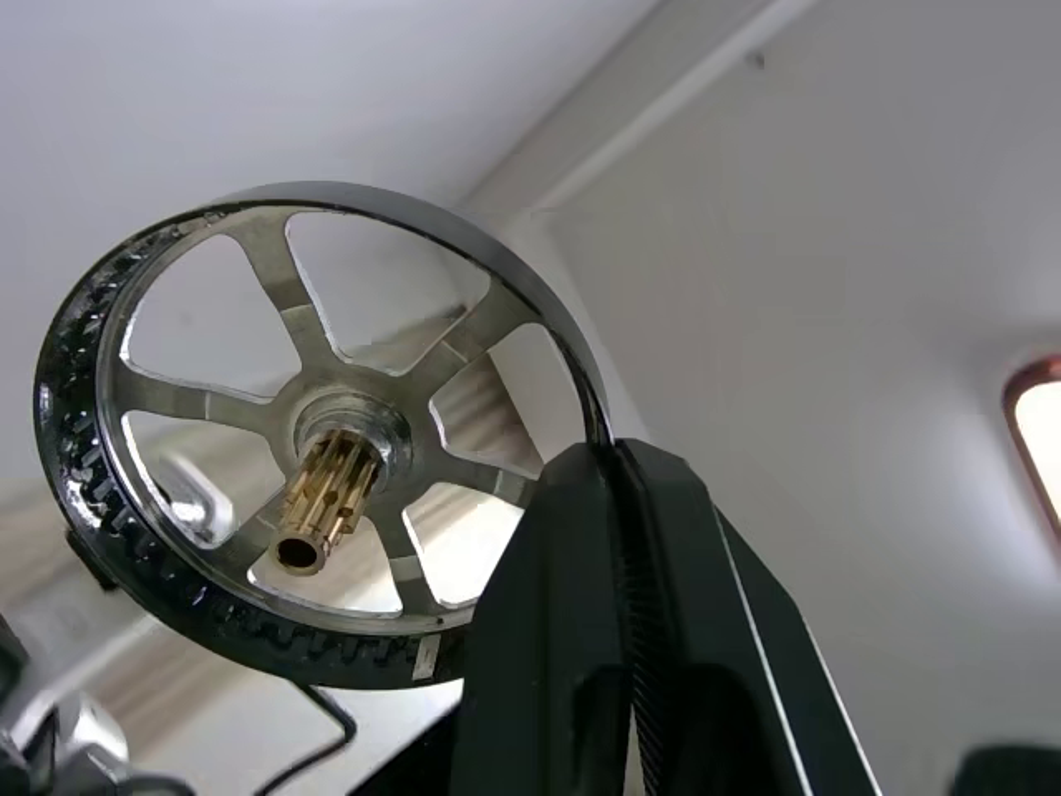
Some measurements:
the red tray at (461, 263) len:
Can't see any red tray
